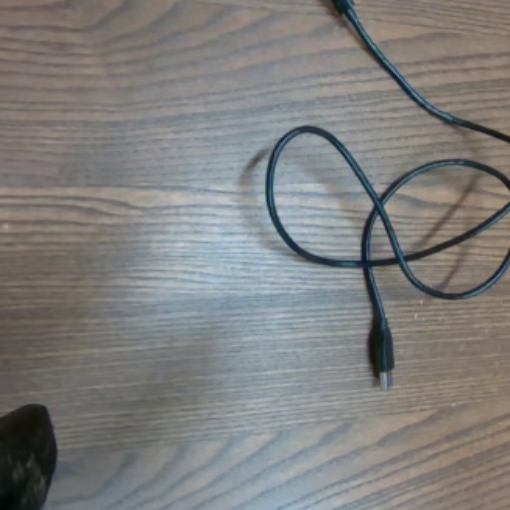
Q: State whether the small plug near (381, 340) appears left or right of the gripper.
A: That's right.
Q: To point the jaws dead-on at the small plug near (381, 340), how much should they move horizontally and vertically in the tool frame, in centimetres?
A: Shift 5.1 centimeters right and 13.5 centimeters down.
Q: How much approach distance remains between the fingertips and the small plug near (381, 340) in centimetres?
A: I'd say 22.1 centimeters.
